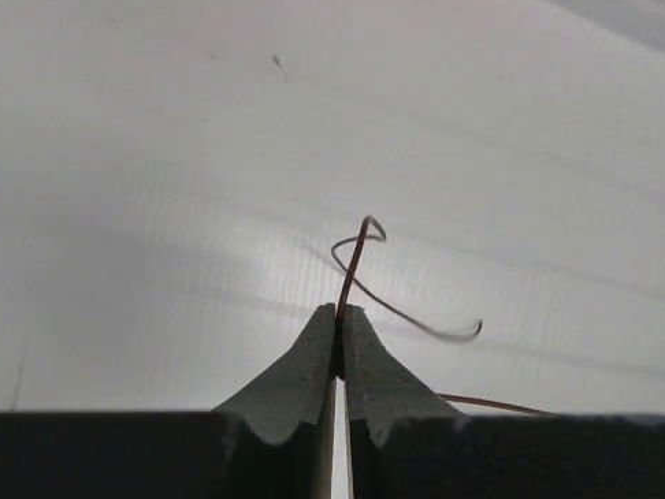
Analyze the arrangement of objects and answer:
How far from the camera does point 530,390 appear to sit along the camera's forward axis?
326 mm

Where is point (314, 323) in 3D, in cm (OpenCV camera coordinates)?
(-0.5, 1.8, 12.8)

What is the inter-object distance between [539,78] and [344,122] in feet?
0.429

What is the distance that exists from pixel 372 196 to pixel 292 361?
0.210 metres

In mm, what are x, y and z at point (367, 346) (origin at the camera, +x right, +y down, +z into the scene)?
(6, 20, 109)

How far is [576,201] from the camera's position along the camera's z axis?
334 millimetres

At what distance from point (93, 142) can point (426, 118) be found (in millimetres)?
180

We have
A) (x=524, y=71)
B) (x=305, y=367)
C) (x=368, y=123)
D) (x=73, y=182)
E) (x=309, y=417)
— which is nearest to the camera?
(x=309, y=417)

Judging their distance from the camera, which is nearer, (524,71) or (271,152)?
(271,152)

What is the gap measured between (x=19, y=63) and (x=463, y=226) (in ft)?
0.812

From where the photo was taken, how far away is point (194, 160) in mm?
279

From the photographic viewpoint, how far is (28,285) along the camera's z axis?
10.17 inches

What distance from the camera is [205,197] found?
0.918 feet

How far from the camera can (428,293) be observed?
31.0 cm

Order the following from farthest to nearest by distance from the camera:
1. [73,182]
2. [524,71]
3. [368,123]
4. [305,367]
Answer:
[524,71], [368,123], [73,182], [305,367]

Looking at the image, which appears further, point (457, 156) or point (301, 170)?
point (457, 156)

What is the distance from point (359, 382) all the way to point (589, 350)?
29.5 centimetres

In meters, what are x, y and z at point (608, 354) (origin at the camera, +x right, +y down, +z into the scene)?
(0.177, 0.068, 0.339)

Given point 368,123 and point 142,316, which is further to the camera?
point 368,123

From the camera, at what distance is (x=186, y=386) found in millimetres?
277

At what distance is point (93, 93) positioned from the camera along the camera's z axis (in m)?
0.267

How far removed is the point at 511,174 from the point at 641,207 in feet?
0.324

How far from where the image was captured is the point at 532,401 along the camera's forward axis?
32.6cm
